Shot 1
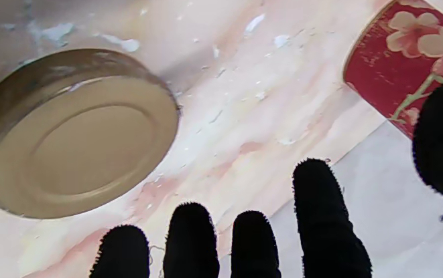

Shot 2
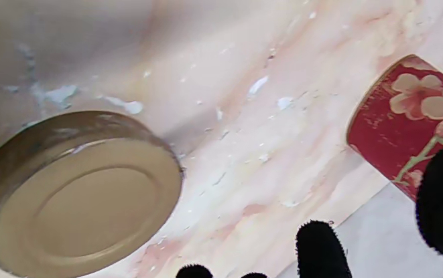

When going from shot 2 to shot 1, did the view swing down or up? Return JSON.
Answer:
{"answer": "down"}
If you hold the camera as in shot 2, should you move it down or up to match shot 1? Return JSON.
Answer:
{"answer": "down"}
